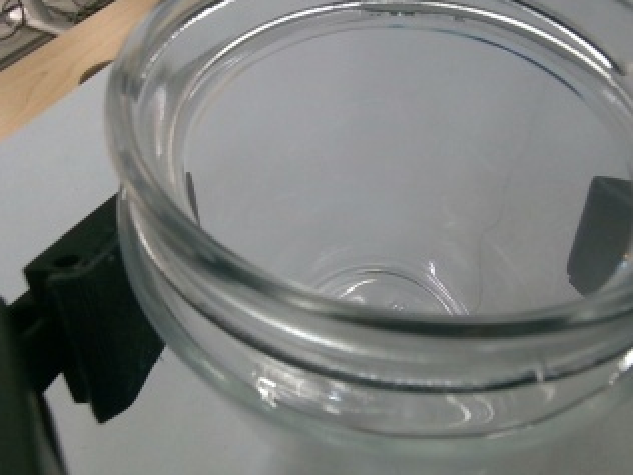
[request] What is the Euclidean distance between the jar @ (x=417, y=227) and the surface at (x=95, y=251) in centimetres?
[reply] Roughly 12.9 cm
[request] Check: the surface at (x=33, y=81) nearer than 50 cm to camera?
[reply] Yes
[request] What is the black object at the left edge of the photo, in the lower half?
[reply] A gripper finger
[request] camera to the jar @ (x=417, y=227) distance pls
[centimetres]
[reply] Roughly 17.8 cm
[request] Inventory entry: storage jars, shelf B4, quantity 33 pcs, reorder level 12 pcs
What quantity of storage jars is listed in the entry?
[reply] 33 pcs
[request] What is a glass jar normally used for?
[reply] Storing food or other small items
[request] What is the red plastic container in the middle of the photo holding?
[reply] The container is clear glass rather than red plastic, and it looks empty.
